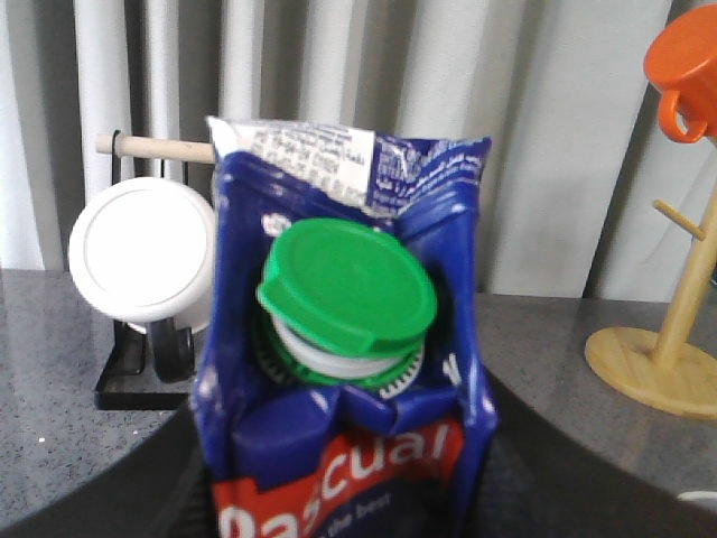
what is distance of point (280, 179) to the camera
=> 9.3cm.
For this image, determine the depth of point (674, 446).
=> 42.4cm.
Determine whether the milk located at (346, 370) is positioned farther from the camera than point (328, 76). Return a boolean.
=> False
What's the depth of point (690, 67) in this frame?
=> 38.4cm.
